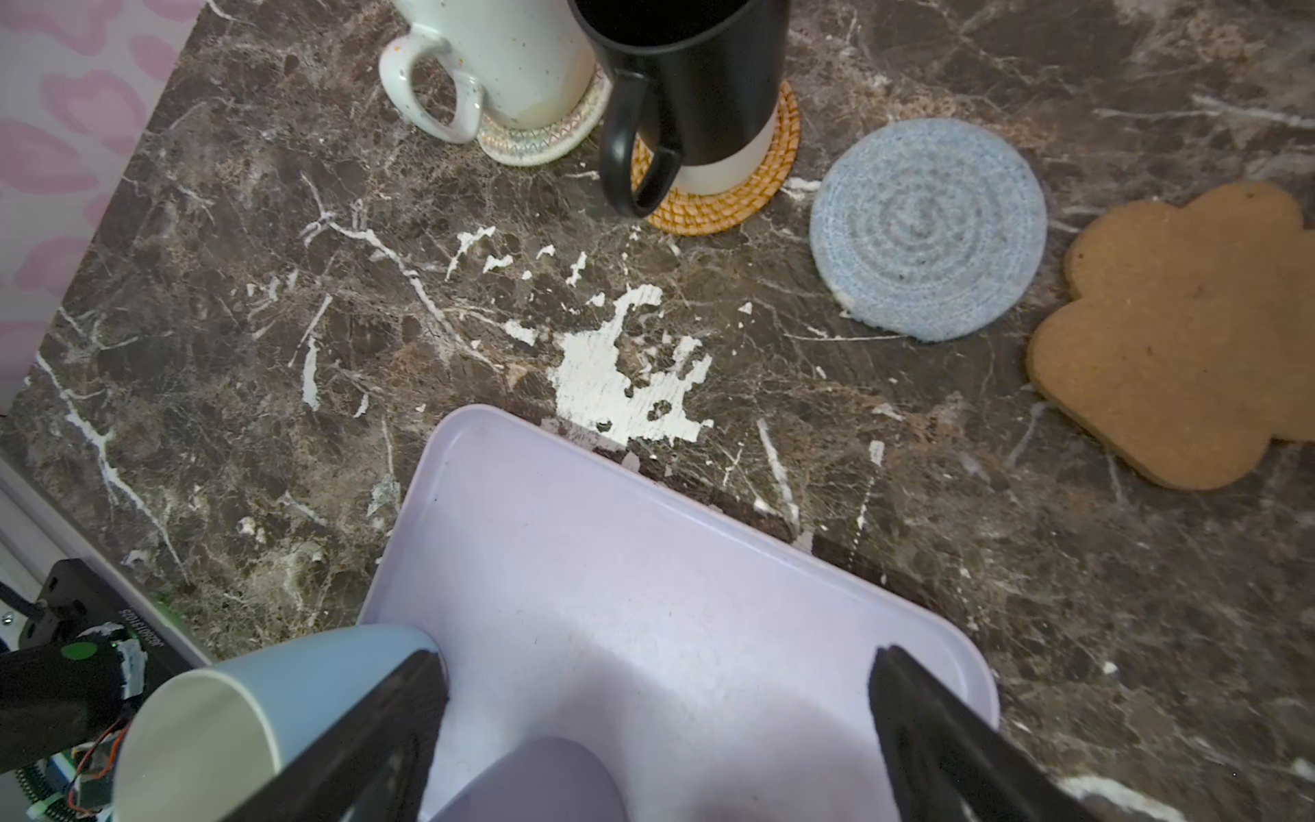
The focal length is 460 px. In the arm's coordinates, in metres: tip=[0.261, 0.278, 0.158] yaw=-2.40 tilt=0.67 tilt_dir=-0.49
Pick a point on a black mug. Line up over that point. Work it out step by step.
Black mug: at (691, 58)
Spot straight below the gripper: (721, 563)
Offset right in the image ≈ 0.005 m (measured in the arm's xy plane; from this camera angle, the point appears left of the landing spot)
Offset up in the image ≈ 0.177 m
Image right, in the arm's axes = (cos(yaw), sin(yaw)) = (cos(-2.40), sin(-2.40)) = (-0.737, -0.675)
Image up, in the arm's axes = (-sin(yaw), cos(yaw)) = (0.675, -0.737)
Move = offset right * image right + offset up * image up = 0.005 * (-0.737, -0.675) + 0.177 * (0.675, -0.737) = (0.116, -0.134) m
Target = tip + move = (0.261, 0.278) + (0.116, -0.134) = (0.377, 0.144) m
Length of the move = sqrt(0.116^2 + (-0.134)^2) = 0.177 m
Lined up before the move (within 0.02 m)? 0.177 >= 0.02, so no
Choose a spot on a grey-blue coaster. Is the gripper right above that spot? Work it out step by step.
Grey-blue coaster: at (929, 209)
Spot straight below the gripper: (721, 563)
Offset right in the image ≈ 0.108 m
Offset up in the image ≈ 0.163 m
Image right, in the arm's axes = (cos(yaw), sin(yaw)) = (cos(-2.40), sin(-2.40)) = (-0.737, -0.675)
Image up, in the arm's axes = (-sin(yaw), cos(yaw)) = (0.675, -0.737)
Move = offset right * image right + offset up * image up = 0.108 * (-0.737, -0.675) + 0.163 * (0.675, -0.737) = (0.030, -0.193) m
Target = tip + move = (0.261, 0.278) + (0.030, -0.193) = (0.291, 0.085) m
Length of the move = sqrt(0.030^2 + (-0.193)^2) = 0.195 m
Lined up (within 0.02 m)? 0.195 >= 0.02, so no
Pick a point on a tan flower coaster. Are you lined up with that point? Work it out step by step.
Tan flower coaster: at (1175, 361)
Spot straight below the gripper: (721, 563)
Offset right in the image ≈ 0.196 m
Offset up in the image ≈ 0.085 m
Image right, in the arm's axes = (cos(yaw), sin(yaw)) = (cos(-2.40), sin(-2.40)) = (-0.737, -0.675)
Image up, in the arm's axes = (-sin(yaw), cos(yaw)) = (0.675, -0.737)
Move = offset right * image right + offset up * image up = 0.196 * (-0.737, -0.675) + 0.085 * (0.675, -0.737) = (-0.087, -0.195) m
Target = tip + move = (0.261, 0.278) + (-0.087, -0.195) = (0.174, 0.083) m
Length of the move = sqrt((-0.087)^2 + (-0.195)^2) = 0.214 m
Lined up (within 0.02 m)? 0.214 >= 0.02, so no
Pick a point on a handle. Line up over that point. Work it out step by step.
Handle: at (422, 44)
Spot straight below the gripper: (721, 563)
Offset right in the image ≈ -0.123 m
Offset up in the image ≈ 0.227 m
Image right, in the arm's axes = (cos(yaw), sin(yaw)) = (cos(-2.40), sin(-2.40)) = (-0.737, -0.675)
Image up, in the arm's axes = (-sin(yaw), cos(yaw)) = (0.675, -0.737)
Move = offset right * image right + offset up * image up = -0.123 * (-0.737, -0.675) + 0.227 * (0.675, -0.737) = (0.244, -0.084) m
Target = tip + move = (0.261, 0.278) + (0.244, -0.084) = (0.505, 0.194) m
Length of the move = sqrt(0.244^2 + (-0.084)^2) = 0.258 m
Lined up before the move (within 0.02 m)? 0.258 >= 0.02, so no
